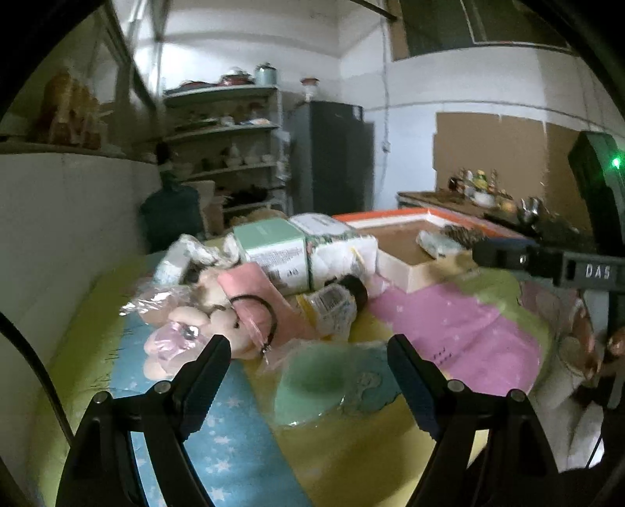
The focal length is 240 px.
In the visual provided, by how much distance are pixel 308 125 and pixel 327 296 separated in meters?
1.958

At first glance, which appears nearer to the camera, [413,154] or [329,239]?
[329,239]

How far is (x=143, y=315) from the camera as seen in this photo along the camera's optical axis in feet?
0.567

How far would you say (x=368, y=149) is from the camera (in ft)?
6.688

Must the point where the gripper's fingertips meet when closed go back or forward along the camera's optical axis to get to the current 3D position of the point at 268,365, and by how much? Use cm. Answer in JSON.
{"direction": "forward", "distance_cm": 2.8}

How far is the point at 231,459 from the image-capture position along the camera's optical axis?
0.103 meters

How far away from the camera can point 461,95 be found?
3.627ft

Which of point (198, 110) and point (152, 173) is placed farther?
point (198, 110)

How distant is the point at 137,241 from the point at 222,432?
2.706 feet

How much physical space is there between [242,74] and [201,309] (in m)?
2.166

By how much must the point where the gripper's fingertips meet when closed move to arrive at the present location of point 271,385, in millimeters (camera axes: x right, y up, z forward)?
(-28, -48, 29)

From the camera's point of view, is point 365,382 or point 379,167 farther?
point 379,167

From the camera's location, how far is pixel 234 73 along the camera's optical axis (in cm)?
142.3

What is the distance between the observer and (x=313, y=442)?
11.7 cm

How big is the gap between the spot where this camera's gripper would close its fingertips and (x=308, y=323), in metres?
0.058

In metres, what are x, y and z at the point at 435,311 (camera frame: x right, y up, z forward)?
(0.129, -0.041, 0.221)

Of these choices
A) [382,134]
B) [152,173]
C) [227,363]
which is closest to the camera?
[227,363]

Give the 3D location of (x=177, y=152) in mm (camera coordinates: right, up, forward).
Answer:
(-1156, 1037, 1658)

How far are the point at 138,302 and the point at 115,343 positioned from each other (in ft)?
0.256

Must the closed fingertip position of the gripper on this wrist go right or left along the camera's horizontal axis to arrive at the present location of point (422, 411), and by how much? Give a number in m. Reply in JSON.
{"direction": "right", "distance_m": 0.040}

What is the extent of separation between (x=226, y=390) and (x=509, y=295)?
1.094ft

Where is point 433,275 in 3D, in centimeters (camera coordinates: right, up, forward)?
(14.6, -0.4, 25.7)

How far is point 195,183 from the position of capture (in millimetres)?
1150

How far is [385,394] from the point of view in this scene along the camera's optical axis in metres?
0.146

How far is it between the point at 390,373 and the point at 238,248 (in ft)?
0.634

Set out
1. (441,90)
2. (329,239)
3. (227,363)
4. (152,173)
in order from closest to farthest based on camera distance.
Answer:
(227,363), (329,239), (152,173), (441,90)

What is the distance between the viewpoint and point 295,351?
0.140m
